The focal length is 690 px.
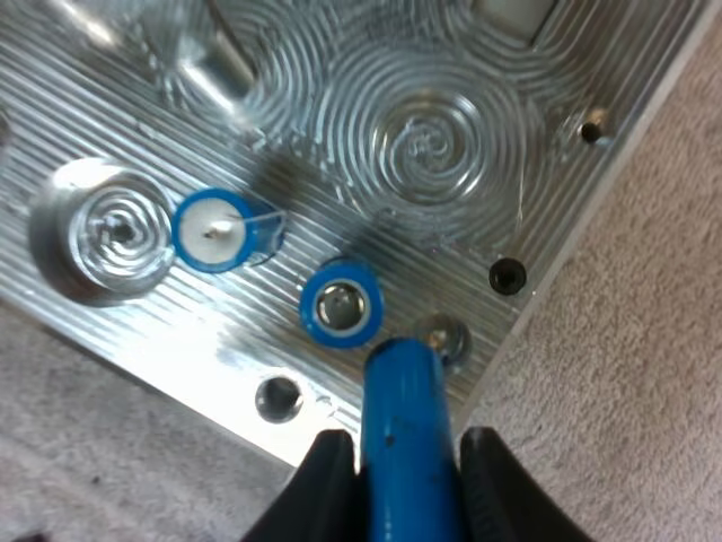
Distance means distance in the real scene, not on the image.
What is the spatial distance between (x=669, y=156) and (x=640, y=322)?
0.061 meters

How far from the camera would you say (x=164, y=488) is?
0.254 metres

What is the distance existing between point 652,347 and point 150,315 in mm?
177

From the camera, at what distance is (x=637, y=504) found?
0.259 meters

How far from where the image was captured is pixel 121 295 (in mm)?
196

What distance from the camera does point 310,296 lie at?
14.7 centimetres

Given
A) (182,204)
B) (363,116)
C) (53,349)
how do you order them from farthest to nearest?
1. (53,349)
2. (363,116)
3. (182,204)

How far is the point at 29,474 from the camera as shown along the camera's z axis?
0.253 metres

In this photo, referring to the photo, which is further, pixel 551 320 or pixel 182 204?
pixel 551 320

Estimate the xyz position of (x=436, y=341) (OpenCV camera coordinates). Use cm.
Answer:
(1.9, 1.7, 19.5)

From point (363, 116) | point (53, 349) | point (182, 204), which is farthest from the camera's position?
point (53, 349)

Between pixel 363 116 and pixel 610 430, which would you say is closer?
pixel 363 116

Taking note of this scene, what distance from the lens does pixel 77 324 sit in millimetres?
193

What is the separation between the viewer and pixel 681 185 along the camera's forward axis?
0.252 metres

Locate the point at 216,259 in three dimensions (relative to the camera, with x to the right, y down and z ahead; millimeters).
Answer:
(-33, -5, 147)

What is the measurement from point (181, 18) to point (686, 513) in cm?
24.2

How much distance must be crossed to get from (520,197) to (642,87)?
4.6cm

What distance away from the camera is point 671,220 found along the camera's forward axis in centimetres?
25.2

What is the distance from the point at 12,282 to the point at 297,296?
78 millimetres

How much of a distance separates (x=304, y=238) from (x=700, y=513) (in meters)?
0.187

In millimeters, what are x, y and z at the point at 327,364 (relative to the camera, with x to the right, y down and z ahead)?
(-12, 24, 196)

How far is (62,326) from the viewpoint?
0.193 meters
